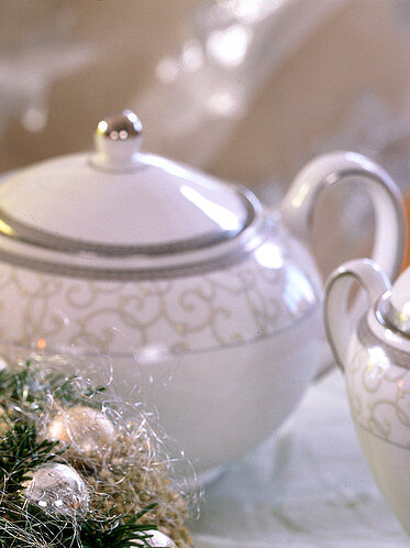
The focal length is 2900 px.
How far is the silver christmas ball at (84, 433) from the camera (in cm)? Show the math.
Endpoints: (46, 433), (115, 433)
Actual span ≈ 2.5 cm
Span in pixels = 115 − 46 = 69 px
Depth = focal length × actual span / span in pixels = 2900 × 2.5 / 69 = 105.1 cm
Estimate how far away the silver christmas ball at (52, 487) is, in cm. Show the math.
Endpoints: (22, 492), (89, 492)
Actual span ≈ 2.3 cm
Span in pixels = 89 − 22 = 67 px
Depth = focal length × actual span / span in pixels = 2900 × 2.3 / 67 = 99.6 cm
